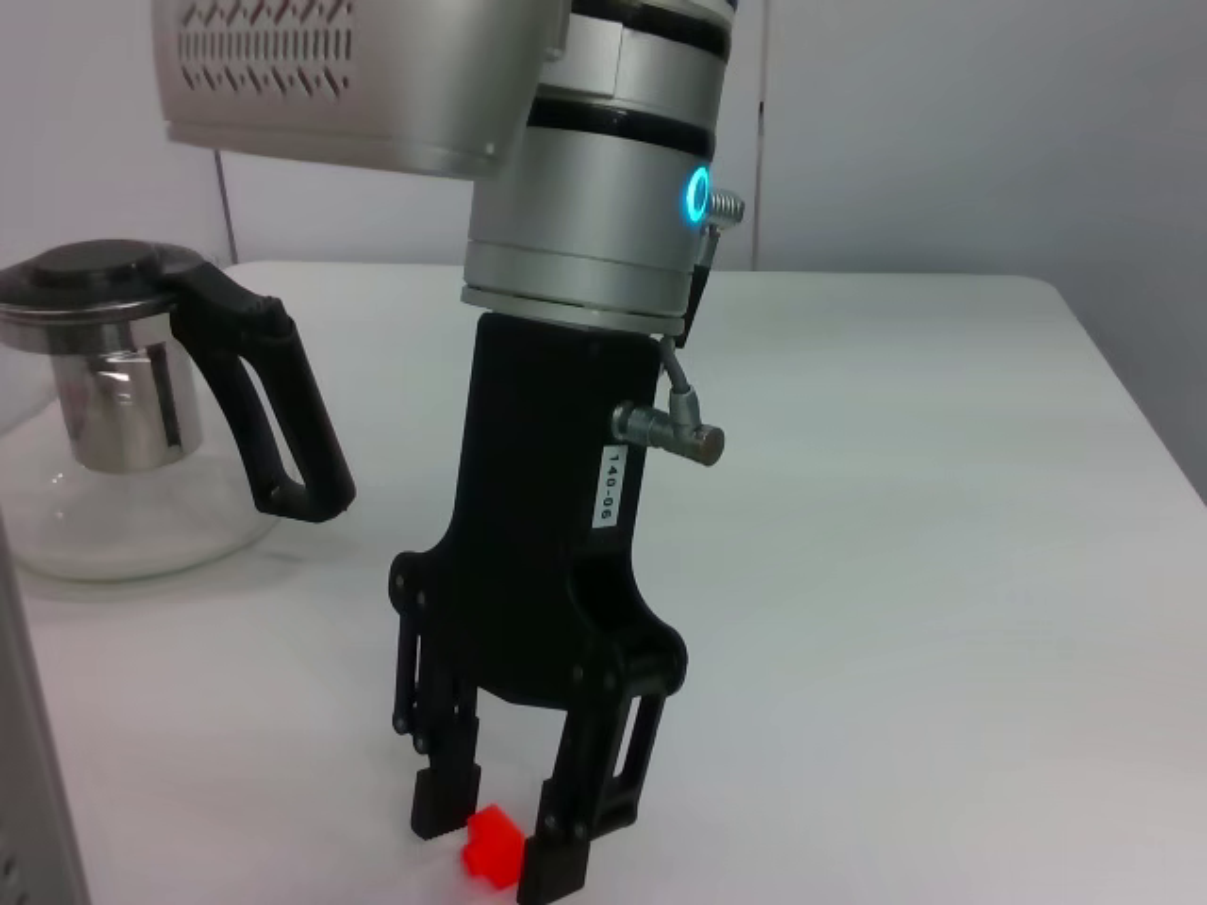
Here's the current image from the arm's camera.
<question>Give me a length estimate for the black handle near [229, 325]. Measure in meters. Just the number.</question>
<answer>0.109</answer>
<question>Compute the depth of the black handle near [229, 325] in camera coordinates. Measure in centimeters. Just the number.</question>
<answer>42.5</answer>
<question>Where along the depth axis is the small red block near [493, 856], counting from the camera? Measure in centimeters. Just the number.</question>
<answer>31.7</answer>
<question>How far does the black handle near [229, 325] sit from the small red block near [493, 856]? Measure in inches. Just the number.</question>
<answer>8.6</answer>
